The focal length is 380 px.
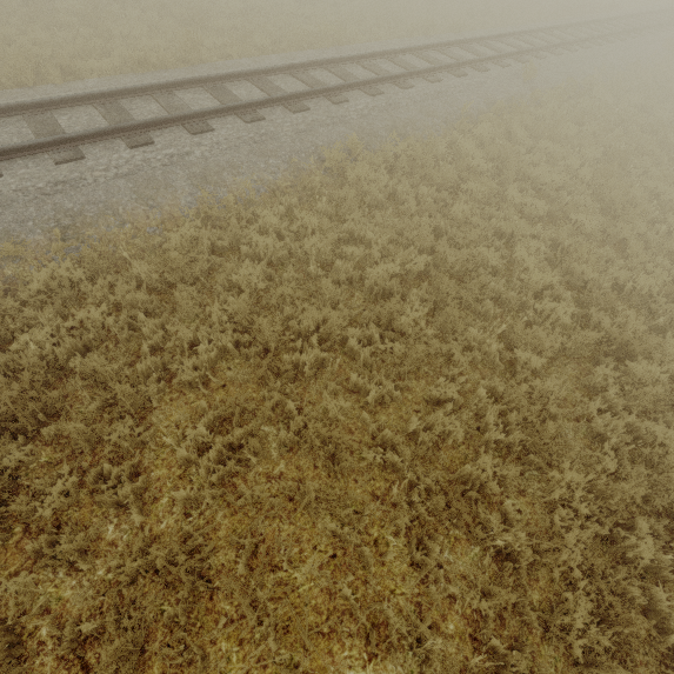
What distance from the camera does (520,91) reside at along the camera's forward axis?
11725 mm

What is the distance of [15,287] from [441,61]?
516 inches

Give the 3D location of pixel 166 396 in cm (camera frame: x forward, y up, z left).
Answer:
(501, -77, 221)

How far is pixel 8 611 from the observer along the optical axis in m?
3.64

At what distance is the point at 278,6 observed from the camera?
15.7 m

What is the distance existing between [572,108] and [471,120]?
14.3 ft

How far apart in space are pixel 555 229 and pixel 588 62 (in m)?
11.9

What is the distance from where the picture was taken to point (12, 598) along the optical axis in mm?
3694

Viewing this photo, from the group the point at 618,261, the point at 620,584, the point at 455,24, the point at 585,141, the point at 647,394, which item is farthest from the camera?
the point at 455,24

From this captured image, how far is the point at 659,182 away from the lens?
891 centimetres

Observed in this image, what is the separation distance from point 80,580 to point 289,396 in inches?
108

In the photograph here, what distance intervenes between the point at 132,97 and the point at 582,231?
10.4m

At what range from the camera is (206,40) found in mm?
11230

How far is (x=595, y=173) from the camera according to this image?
8.81 meters

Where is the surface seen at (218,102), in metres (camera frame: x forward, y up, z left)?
(8.58, 5.38, 2.71)

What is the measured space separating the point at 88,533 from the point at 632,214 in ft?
35.7

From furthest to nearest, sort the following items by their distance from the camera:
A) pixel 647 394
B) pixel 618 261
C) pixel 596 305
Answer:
pixel 618 261
pixel 596 305
pixel 647 394

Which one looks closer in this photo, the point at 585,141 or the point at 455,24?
the point at 585,141

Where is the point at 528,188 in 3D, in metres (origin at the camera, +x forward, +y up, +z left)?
(8.67, 3.52, -4.55)

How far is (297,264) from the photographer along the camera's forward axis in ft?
22.0

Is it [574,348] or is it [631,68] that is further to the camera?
[631,68]

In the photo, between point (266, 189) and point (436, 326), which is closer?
point (436, 326)

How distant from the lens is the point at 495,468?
4.42 m
